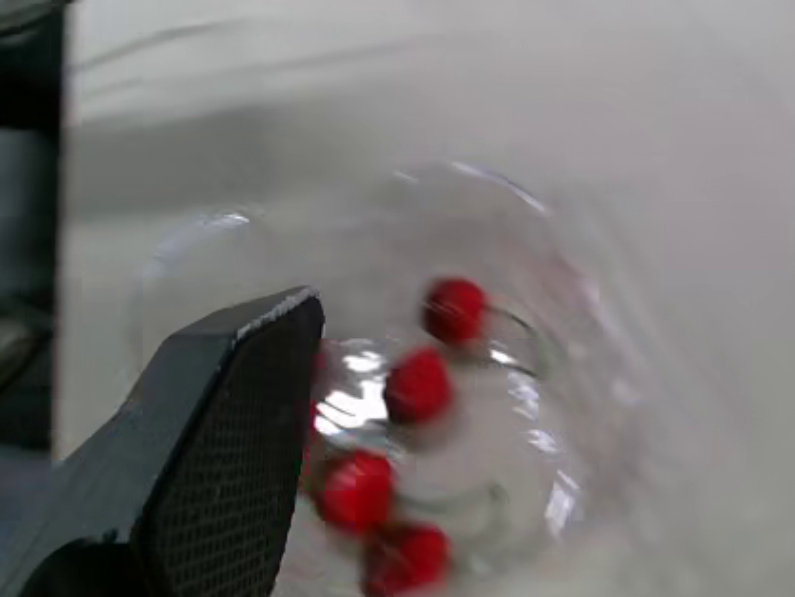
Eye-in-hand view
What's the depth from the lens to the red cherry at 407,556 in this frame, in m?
0.265

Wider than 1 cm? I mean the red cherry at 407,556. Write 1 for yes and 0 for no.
1

